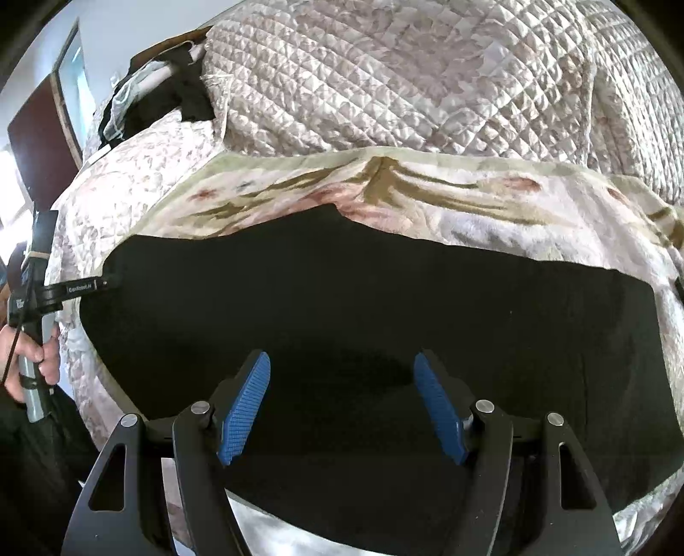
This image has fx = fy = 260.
Operator: What's the distance to the floral blanket seen at x=427, y=192 from the camera position, in meters?
Robot: 0.284 meters
Operator: Does the quilted cream bedspread seen at x=427, y=77 fall at a range of less than 0.7 meters from the camera?
Robot: yes
Operator: the pants seen at x=384, y=299 further than 0.2 meters from cam
Robot: no
Operator: Next: the spot at pixel x=192, y=138 or the spot at pixel x=322, y=197, which is closer to the camera?
Robot: the spot at pixel x=322, y=197
